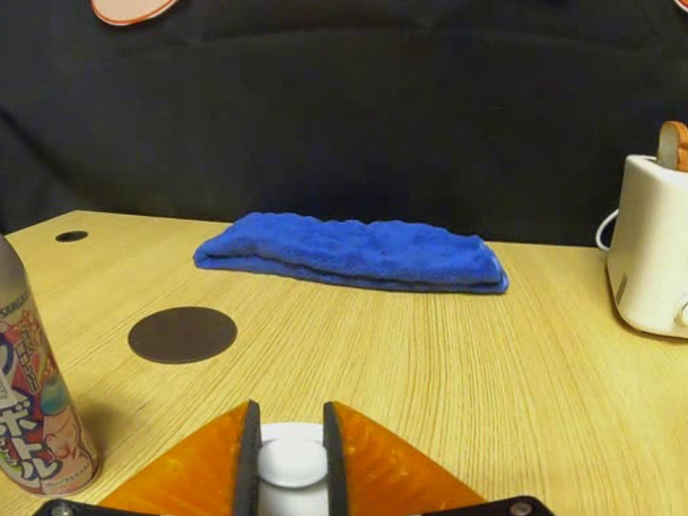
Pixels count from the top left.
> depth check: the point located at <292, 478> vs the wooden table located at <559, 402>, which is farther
the wooden table
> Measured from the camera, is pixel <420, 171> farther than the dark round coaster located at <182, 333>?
yes
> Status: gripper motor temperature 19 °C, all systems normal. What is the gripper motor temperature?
19 °C
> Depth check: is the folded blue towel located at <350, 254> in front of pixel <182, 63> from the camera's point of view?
yes
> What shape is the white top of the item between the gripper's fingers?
It is round.
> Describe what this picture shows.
A gripper with orange fingers is over a pale wooden table that has a folded blue towel, a colourful printed can or bottle and a cream toaster on it, with a dark cloth behind.
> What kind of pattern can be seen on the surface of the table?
Wood grain
